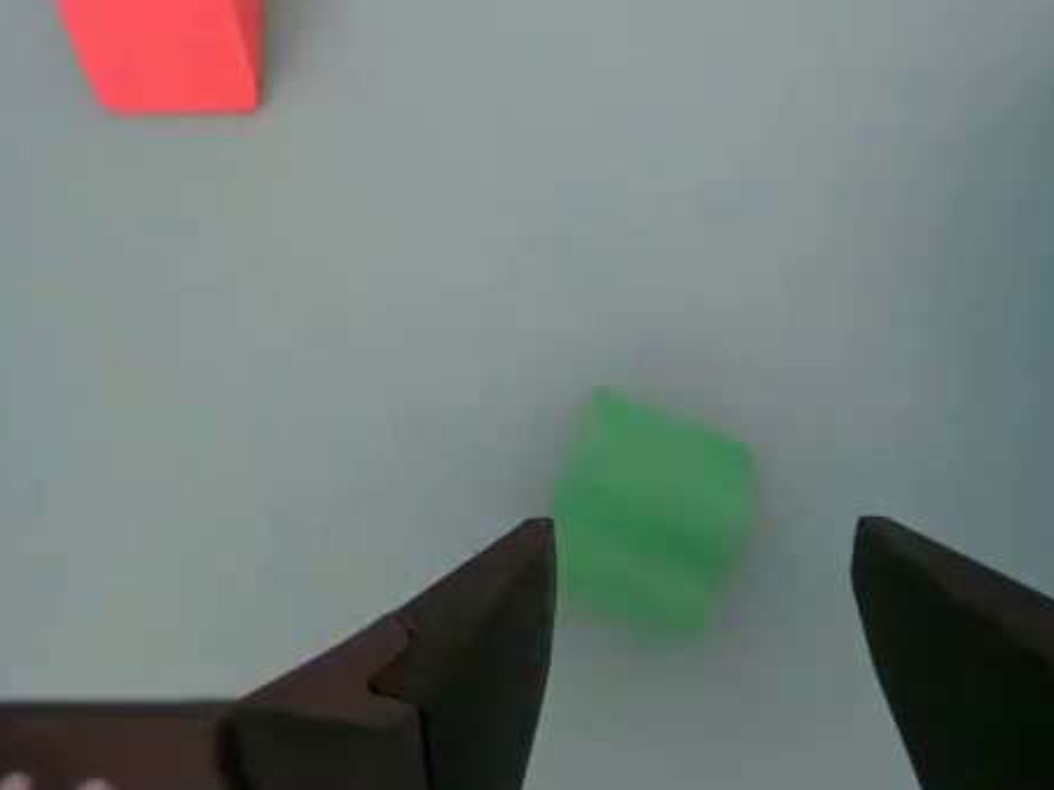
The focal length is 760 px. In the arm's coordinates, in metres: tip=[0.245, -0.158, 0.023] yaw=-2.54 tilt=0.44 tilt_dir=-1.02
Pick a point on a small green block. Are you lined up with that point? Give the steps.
Small green block: pixel (653, 513)
Where the gripper would land: (684, 529)
Error right in the image ≈ -0.006 m
Error up in the image ≈ 0.003 m
Image right, in the arm's axes = (cos(yaw), sin(yaw)) = (cos(-2.54), sin(-2.54)) = (-0.824, -0.566)
Image up, in the arm's axes = (-sin(yaw), cos(yaw)) = (0.566, -0.824)
Move = error right × image right + error up × image up = -0.006 × (-0.824, -0.566) + 0.003 × (0.566, -0.824) = (0.007, 0.001) m
New position = tip + move = (0.245, -0.158) + (0.007, 0.001) = (0.252, -0.157) m
Length of the move = √(0.007² + 0.001²) = 0.007 m
Lined up (within 0.02 m)? 0.007 < 0.02, so yes
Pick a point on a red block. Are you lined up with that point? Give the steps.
Red block: pixel (160, 47)
Where the gripper would land: (684, 529)
Error right in the image ≈ -0.096 m
Error up in the image ≈ 0.088 m
Image right, in the arm's axes = (cos(yaw), sin(yaw)) = (cos(-2.54), sin(-2.54)) = (-0.824, -0.566)
Image up, in the arm's axes = (-sin(yaw), cos(yaw)) = (0.566, -0.824)
Move = error right × image right + error up × image up = -0.096 × (-0.824, -0.566) + 0.088 × (0.566, -0.824) = (0.129, -0.018) m
New position = tip + move = (0.245, -0.158) + (0.129, -0.018) = (0.374, -0.176) m
Length of the move = √(0.129² + (-0.018)²) = 0.130 m
Lined up (within 0.02 m)? 0.130 ≥ 0.02, so no
